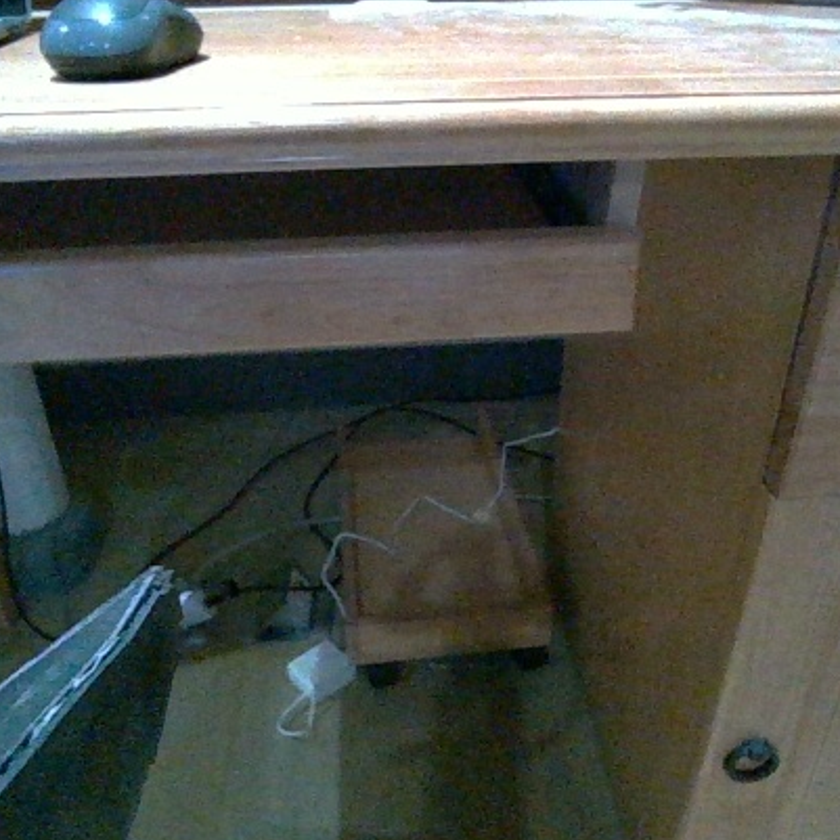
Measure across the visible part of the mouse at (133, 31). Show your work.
Actual size ≈ 8.0 cm
Edge pixels: (40, 31), (202, 31)
Size in pixels = 202 − 40 = 162 px
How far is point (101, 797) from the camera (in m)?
0.082
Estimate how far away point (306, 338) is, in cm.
37.2
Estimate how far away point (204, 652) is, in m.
1.118
